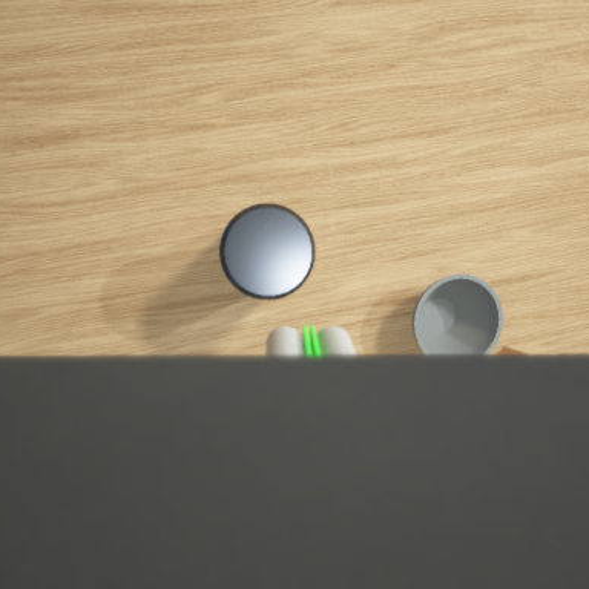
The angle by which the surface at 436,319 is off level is 0°.
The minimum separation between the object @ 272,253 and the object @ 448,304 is 12 centimeters.
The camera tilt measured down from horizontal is 79°.
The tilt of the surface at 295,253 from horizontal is 0°.
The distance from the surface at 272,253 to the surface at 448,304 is 24 centimeters.
